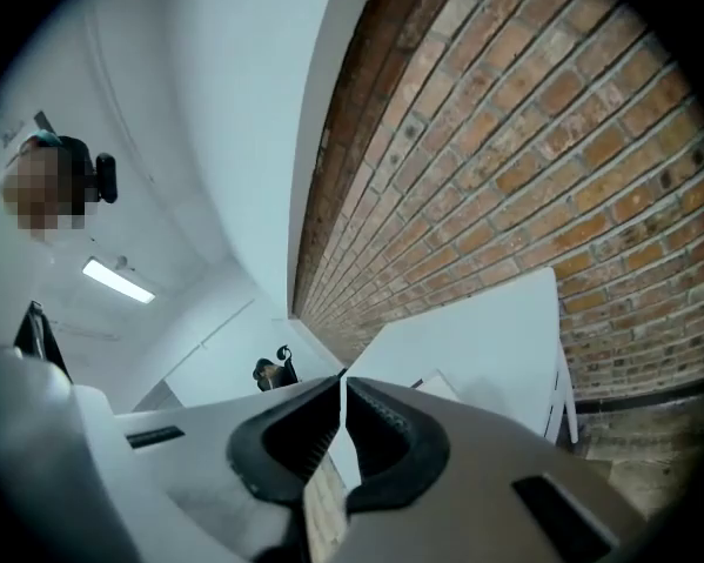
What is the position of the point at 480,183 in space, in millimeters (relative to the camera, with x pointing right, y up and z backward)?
(284, 217, -317)

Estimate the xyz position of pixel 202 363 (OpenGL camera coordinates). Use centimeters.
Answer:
(-234.4, -128.8, -211.2)

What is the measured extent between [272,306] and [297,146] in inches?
109.81

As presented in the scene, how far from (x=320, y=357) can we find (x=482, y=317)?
9.135 feet

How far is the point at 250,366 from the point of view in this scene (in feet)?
7.77

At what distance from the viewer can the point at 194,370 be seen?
2020 millimetres

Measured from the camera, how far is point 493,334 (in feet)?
1.04

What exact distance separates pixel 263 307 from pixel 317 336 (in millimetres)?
1036

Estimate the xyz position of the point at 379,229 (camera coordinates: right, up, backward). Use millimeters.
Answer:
(95, 181, -604)

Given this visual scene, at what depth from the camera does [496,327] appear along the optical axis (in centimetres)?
32.3

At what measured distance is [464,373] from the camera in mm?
303

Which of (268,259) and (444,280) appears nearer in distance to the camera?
(444,280)

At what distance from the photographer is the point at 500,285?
0.41m

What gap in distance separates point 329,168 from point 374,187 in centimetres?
18.8

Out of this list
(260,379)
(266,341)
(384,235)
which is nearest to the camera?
(384,235)

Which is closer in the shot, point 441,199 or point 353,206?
point 441,199

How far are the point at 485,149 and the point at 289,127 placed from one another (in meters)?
0.47

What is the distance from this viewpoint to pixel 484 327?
1.170 ft

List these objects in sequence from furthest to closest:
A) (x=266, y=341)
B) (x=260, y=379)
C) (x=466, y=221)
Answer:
(x=266, y=341)
(x=260, y=379)
(x=466, y=221)

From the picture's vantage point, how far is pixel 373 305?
3.114ft

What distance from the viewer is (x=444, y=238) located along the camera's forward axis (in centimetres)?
46.0

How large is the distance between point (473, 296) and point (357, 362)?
1.987 feet

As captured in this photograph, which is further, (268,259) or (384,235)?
(268,259)
